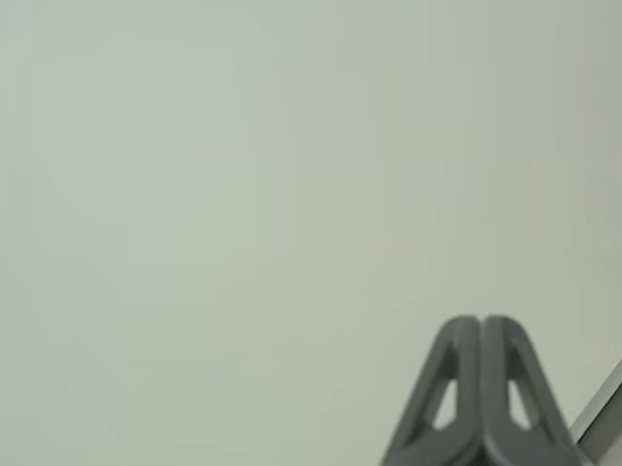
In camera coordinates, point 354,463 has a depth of 85.2 centimetres.
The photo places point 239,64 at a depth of 65.7 centimetres.
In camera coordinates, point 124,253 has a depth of 75.3 centimetres.
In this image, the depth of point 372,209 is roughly 70.3 centimetres.
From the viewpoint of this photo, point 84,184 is 72.2 centimetres away.
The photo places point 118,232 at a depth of 74.1 centimetres.
